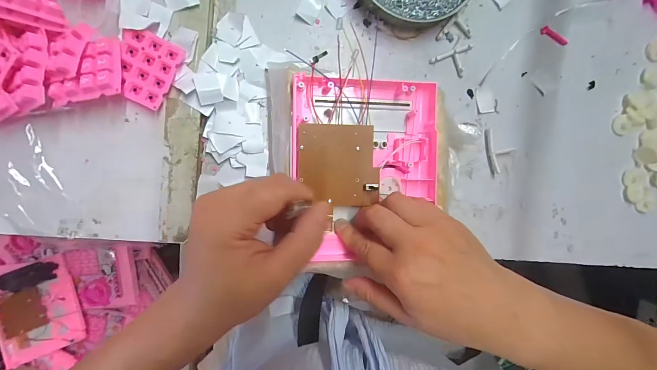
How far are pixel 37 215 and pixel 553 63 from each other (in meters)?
0.54

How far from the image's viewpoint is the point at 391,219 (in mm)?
225

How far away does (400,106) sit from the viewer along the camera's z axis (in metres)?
0.28

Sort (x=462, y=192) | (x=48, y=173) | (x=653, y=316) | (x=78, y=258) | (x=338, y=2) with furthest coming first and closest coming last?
(x=78, y=258)
(x=653, y=316)
(x=462, y=192)
(x=338, y=2)
(x=48, y=173)

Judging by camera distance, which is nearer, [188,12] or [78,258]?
[188,12]

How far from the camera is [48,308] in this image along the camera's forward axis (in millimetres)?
534

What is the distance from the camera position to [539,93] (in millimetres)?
334

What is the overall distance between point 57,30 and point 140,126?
0.294 ft

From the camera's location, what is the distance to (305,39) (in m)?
0.29

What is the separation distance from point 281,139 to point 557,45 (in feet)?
1.08

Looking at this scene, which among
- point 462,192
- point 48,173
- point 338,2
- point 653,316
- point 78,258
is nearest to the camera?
point 48,173

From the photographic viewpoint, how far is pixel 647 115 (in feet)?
1.12

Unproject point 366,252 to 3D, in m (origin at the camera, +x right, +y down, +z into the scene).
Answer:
(0.030, 0.055, 0.238)

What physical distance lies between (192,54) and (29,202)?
0.19 metres

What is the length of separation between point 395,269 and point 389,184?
96mm

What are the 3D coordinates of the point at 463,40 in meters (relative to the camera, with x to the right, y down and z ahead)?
(0.146, -0.156, 0.318)

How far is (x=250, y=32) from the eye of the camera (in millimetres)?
285

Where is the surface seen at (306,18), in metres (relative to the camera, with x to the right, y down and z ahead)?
(-0.021, -0.164, 0.289)

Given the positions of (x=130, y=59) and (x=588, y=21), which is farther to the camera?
(x=588, y=21)

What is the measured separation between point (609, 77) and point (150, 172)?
514mm

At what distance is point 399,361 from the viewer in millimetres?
246

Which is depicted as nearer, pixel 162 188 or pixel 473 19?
pixel 162 188

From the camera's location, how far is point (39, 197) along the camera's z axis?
253 mm
